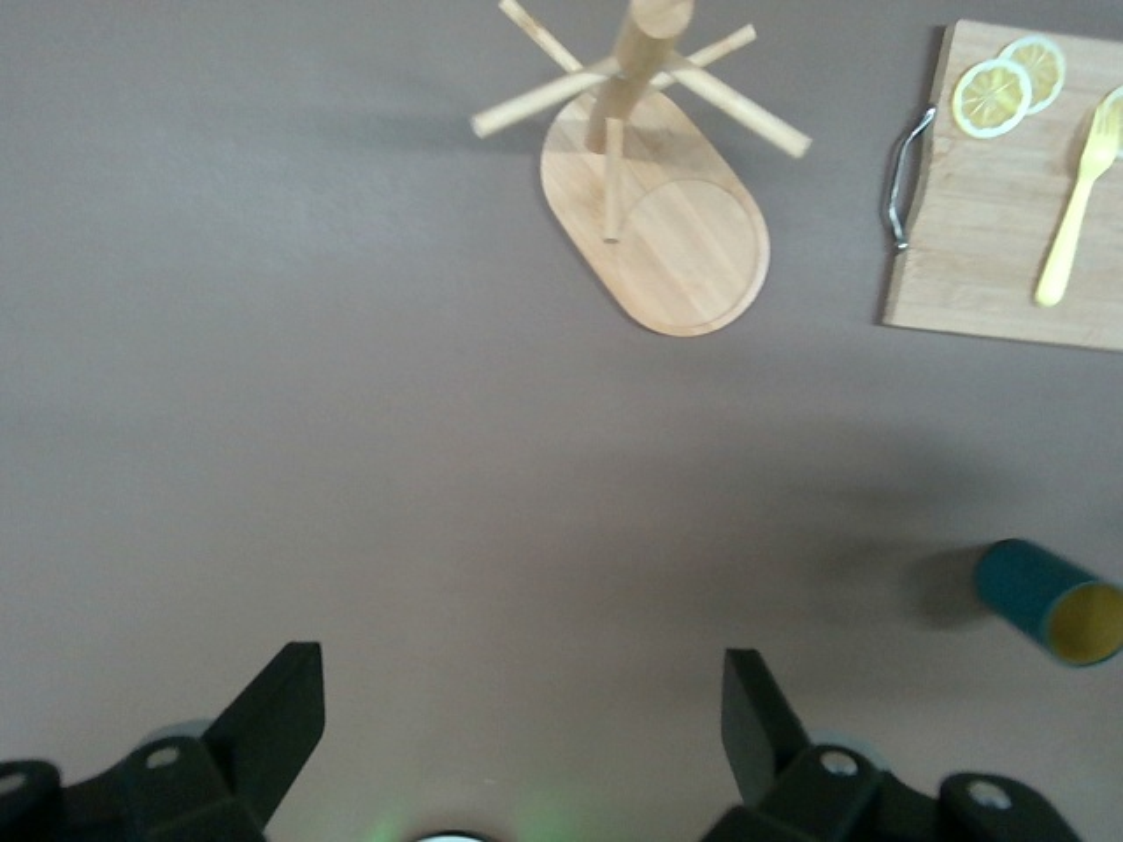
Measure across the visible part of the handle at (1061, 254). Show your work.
True span ~ 10.4 cm
Edges: (1045, 305), (1087, 179)
Apparent span = sqrt((1087 - 1045)**2 + (305 - 179)**2) = 133 px
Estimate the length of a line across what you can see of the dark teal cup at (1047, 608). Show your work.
True span ~ 7.4 cm
Edges: (1032, 638), (1072, 563)
Apparent span = sqrt((1072 - 1032)**2 + (638 - 563)**2) = 85 px
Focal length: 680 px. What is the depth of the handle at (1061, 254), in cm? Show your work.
Distance from the camera = focal length * true span / apparent span = 680 * 10.4 / 133 = 53.2 cm
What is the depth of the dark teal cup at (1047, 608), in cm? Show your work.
Distance from the camera = focal length * true span / apparent span = 680 * 7.4 / 85 = 59.2 cm
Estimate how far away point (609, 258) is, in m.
0.56
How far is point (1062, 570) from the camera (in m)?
0.58
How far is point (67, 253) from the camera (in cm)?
53.8
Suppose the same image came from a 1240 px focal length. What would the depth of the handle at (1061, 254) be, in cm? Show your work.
Distance from the camera = focal length * true span / apparent span = 1240 * 10.4 / 133 = 97.0 cm
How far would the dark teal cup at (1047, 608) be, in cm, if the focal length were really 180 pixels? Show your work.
Distance from the camera = focal length * true span / apparent span = 180 * 7.4 / 85 = 15.7 cm
